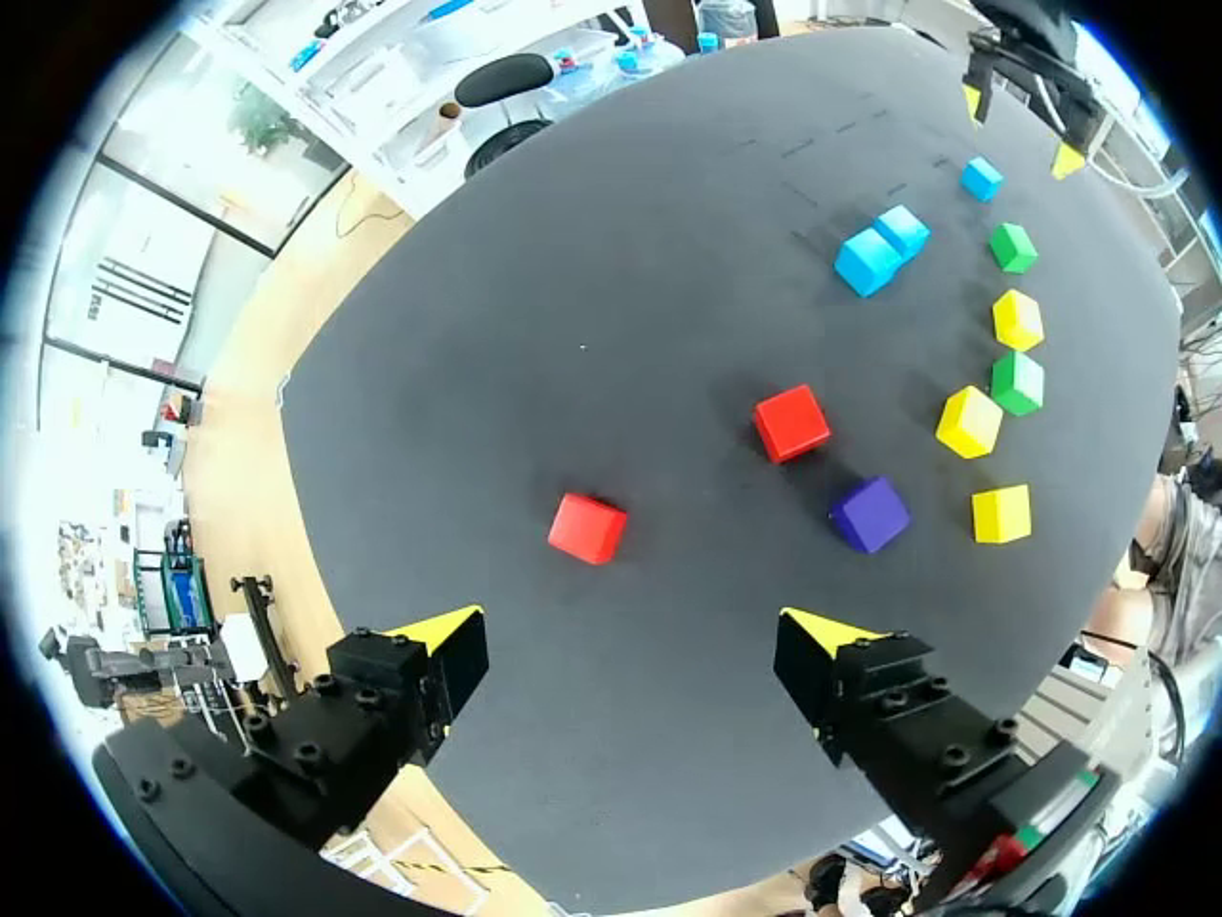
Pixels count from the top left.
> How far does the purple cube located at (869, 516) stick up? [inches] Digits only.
1.2
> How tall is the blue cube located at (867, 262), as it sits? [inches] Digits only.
1.2
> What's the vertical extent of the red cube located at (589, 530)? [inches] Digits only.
1.2
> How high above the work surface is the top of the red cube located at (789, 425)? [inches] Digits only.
1.2
